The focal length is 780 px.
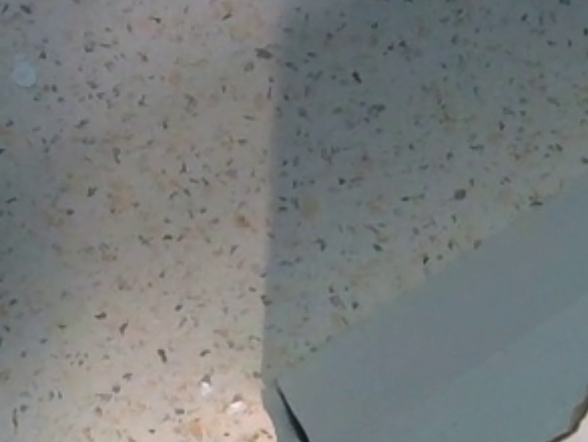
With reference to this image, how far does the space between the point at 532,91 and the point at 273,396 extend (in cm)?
12.5

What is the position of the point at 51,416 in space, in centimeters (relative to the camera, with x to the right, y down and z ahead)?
(-7.3, 5.9, 23.0)

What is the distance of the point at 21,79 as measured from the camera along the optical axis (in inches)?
9.50

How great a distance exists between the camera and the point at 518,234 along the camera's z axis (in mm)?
242

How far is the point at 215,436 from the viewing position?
0.233 metres

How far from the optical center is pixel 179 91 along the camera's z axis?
244 mm

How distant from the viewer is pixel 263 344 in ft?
0.777

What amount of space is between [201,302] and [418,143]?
0.083m

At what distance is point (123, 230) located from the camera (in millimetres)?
238

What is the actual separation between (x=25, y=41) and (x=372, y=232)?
0.120 metres

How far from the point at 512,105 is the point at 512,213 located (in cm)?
3.4

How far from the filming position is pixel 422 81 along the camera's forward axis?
249 millimetres

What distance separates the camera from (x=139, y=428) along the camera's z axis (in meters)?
0.231

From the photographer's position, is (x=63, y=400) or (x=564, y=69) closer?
(x=63, y=400)

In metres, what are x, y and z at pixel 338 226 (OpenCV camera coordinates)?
(0.014, 0.002, 0.242)

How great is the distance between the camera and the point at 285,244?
0.790ft

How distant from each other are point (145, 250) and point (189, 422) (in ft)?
0.177

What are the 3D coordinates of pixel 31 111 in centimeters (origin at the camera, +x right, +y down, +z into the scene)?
(-7.9, -3.3, 24.0)
